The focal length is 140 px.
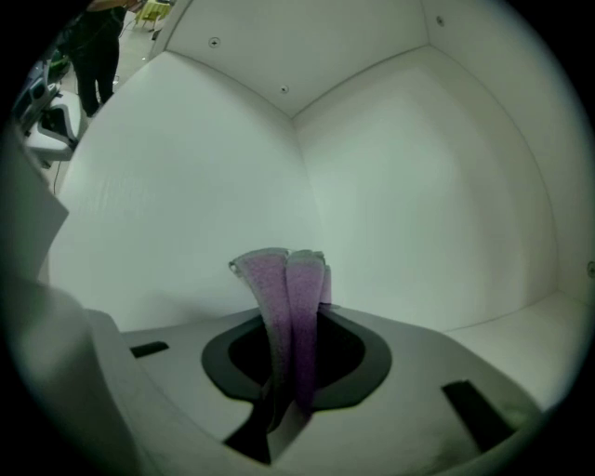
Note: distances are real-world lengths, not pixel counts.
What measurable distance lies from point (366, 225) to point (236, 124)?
20.0 centimetres

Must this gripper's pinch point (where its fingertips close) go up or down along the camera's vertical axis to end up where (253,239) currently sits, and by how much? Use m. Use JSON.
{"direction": "up", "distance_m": 0.050}

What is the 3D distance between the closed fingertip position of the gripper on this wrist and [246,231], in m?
0.07

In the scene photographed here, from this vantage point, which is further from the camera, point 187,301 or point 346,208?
point 346,208

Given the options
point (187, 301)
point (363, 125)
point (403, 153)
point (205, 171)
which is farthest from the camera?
point (363, 125)

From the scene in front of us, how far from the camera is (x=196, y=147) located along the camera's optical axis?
9.4 centimetres

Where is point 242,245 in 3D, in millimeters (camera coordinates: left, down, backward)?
(46, 8, -111)

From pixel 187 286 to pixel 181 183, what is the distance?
7.3 cm

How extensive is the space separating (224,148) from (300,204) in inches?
4.36

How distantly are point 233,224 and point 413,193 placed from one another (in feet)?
0.61

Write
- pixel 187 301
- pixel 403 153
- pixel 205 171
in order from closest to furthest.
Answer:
pixel 187 301 → pixel 205 171 → pixel 403 153

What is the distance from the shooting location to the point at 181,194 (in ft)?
0.27

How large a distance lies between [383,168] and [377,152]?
2.5 cm

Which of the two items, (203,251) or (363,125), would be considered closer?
(203,251)

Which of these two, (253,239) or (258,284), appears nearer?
(258,284)

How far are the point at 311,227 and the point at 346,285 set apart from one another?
9.3 centimetres

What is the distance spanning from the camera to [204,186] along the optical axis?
0.315 feet

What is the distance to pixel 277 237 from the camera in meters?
0.14

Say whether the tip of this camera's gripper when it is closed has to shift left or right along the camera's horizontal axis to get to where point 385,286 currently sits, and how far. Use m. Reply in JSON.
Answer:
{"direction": "right", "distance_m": 0.113}

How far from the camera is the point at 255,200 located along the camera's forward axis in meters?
0.13

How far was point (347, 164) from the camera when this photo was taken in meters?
0.18

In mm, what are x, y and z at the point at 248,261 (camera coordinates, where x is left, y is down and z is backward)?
(31, 16, -85)

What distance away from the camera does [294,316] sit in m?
0.08

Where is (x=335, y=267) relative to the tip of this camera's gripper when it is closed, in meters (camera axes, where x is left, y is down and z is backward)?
(-0.060, -0.009, -0.084)

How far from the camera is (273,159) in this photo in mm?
165

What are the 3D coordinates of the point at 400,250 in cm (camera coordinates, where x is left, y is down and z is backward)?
(-11.6, 1.7, -13.8)

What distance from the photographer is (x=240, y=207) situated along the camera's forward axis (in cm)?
11.7
